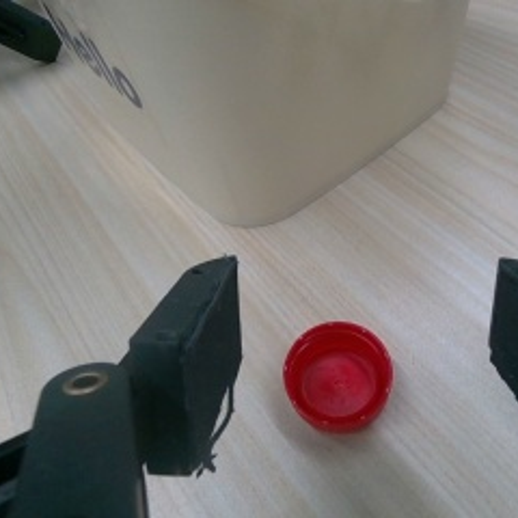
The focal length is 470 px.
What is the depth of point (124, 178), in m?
0.214
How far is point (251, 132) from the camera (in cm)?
15.3
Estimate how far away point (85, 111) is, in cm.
24.7
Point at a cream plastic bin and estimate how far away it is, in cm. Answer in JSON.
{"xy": [260, 91], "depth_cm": 14.2}
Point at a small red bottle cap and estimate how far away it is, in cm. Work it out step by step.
Location: (337, 361)
Edges: (300, 338), (376, 414)
Span in the image = √((376 − 300)² + (414 − 338)²) = 107 px
Actual span ≈ 3.3 cm
Distance = focal length × actual span / span in the image = 470 × 3.3 / 107 = 14.5 cm
